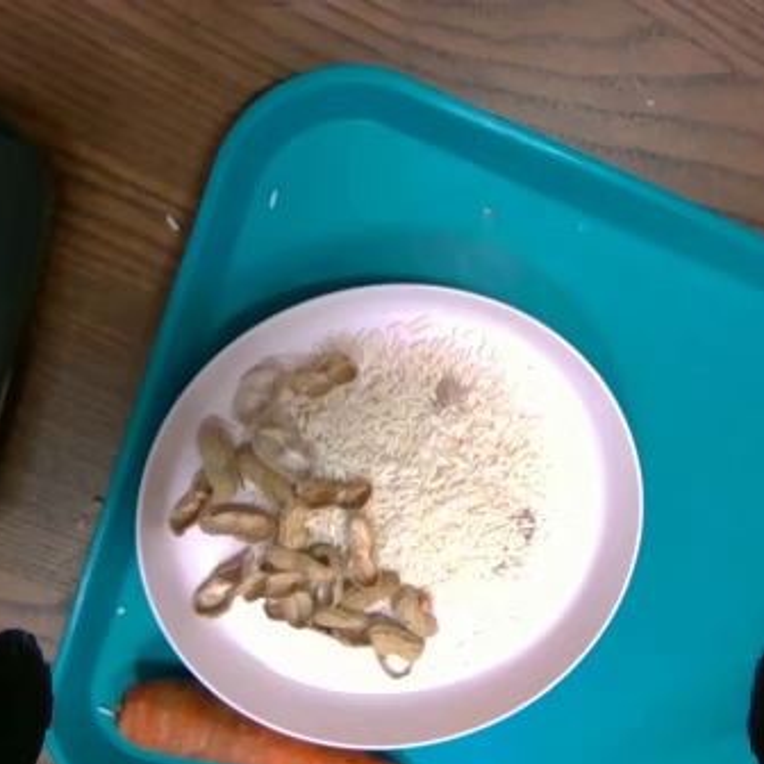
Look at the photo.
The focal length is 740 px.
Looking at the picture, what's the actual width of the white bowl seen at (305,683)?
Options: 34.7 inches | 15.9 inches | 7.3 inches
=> 7.3 inches
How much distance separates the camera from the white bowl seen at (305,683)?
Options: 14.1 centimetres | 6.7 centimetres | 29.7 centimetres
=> 29.7 centimetres
